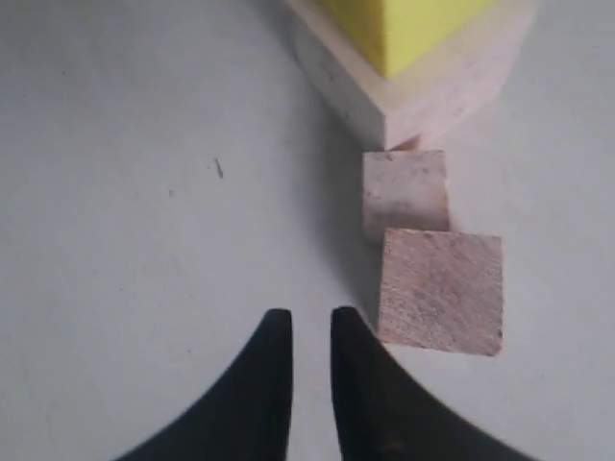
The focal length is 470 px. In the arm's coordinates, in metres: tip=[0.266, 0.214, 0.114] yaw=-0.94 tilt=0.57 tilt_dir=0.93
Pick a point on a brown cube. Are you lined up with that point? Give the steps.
Brown cube: at (440, 292)
Where the gripper would land: (349, 322)
Gap right in the image ≈ 0.041 m
Gap up in the image ≈ 0.016 m
Image right, in the arm's axes = (cos(yaw), sin(yaw)) = (cos(-0.94), sin(-0.94)) = (0.590, -0.808)
Image up, in the arm's axes = (-sin(yaw), cos(yaw)) = (0.808, 0.590)
Move = gap right * image right + gap up * image up = 0.041 * (0.590, -0.808) + 0.016 * (0.808, 0.590) = (0.037, -0.024) m
New position = tip + move = (0.266, 0.214) + (0.037, -0.024) = (0.303, 0.190) m
Distance to move = sqrt(0.037^2 + (-0.024)^2) = 0.044 m
Lined up (within 0.02 m)? 0.044 >= 0.02, so no
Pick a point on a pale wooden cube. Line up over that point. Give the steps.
Pale wooden cube: at (405, 182)
Where the gripper would land: (349, 322)
Gap right in the image ≈ 0.028 m
Gap up in the image ≈ 0.066 m
Image right, in the arm's axes = (cos(yaw), sin(yaw)) = (cos(-0.94), sin(-0.94)) = (0.590, -0.808)
Image up, in the arm's axes = (-sin(yaw), cos(yaw)) = (0.808, 0.590)
Move = gap right * image right + gap up * image up = 0.028 * (0.590, -0.808) + 0.066 * (0.808, 0.590) = (0.070, 0.016) m
New position = tip + move = (0.266, 0.214) + (0.070, 0.016) = (0.336, 0.230) m
Distance to move = sqrt(0.070^2 + 0.016^2) = 0.072 m
Lined up before moving (within 0.02 m)? 0.072 >= 0.02, so no
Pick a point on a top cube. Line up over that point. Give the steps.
Top cube: at (391, 33)
Where the gripper would land: (349, 322)
Gap right in the image ≈ 0.022 m
Gap up in the image ≈ 0.101 m
Image right, in the arm's axes = (cos(yaw), sin(yaw)) = (cos(-0.94), sin(-0.94)) = (0.590, -0.808)
Image up, in the arm's axes = (-sin(yaw), cos(yaw)) = (0.808, 0.590)
Move = gap right * image right + gap up * image up = 0.022 * (0.590, -0.808) + 0.101 * (0.808, 0.590) = (0.095, 0.042) m
New position = tip + move = (0.266, 0.214) + (0.095, 0.042) = (0.361, 0.256) m
Distance to move = sqrt(0.095^2 + 0.042^2) = 0.104 m
Lined up before moving (within 0.02 m)? 0.104 >= 0.02, so no
